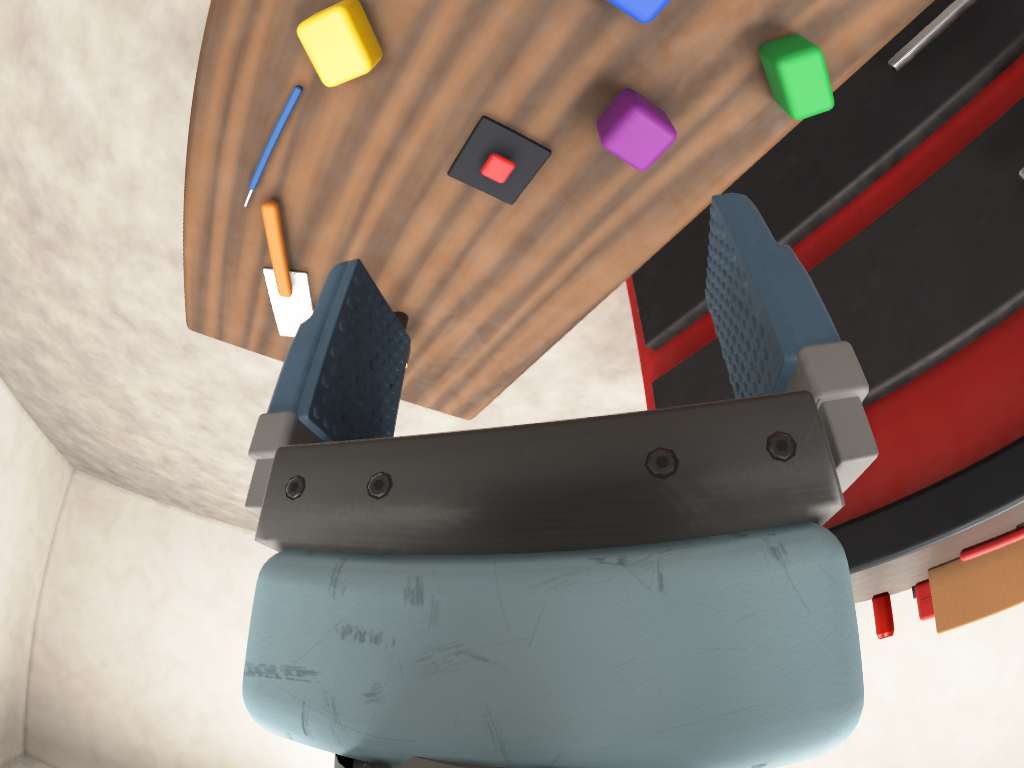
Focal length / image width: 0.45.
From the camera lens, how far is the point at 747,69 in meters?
0.285

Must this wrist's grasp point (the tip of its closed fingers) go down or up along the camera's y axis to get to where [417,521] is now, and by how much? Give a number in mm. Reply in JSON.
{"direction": "down", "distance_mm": 51}

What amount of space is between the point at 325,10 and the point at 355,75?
5.7cm

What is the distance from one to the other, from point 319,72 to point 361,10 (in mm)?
57

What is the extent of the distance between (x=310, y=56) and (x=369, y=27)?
1.96 inches

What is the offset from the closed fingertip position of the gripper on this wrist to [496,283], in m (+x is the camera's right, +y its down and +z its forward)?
(-0.025, -0.082, 0.386)

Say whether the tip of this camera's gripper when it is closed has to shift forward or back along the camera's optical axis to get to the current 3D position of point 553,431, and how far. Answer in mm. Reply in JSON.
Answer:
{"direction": "back", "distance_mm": 59}

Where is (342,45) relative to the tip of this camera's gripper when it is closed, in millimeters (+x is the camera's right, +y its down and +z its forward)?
(-127, -206, 123)

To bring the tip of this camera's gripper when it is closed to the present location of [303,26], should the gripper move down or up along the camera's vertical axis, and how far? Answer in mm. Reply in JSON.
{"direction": "up", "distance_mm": 219}

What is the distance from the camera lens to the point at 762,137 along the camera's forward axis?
0.336 meters

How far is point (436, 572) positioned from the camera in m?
0.061

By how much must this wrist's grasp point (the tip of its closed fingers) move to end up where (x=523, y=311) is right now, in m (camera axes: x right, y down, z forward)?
(0.006, -0.055, 0.424)

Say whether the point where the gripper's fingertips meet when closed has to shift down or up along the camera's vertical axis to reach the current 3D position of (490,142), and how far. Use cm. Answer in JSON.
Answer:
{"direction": "up", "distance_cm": 17.5}

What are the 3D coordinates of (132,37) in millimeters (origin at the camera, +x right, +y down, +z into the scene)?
(-1120, -1023, 764)

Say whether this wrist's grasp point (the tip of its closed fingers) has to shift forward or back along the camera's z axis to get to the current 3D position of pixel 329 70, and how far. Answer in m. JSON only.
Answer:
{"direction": "forward", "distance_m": 0.139}

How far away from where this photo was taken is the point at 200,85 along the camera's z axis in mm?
290

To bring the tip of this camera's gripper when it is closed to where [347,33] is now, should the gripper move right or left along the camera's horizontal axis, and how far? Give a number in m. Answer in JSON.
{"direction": "left", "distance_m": 0.122}

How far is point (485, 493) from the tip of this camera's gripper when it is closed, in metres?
0.078

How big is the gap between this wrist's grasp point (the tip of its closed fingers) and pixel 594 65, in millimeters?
285

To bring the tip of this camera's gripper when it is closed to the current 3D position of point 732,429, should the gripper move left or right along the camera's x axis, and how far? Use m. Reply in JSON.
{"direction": "right", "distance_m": 0.024}
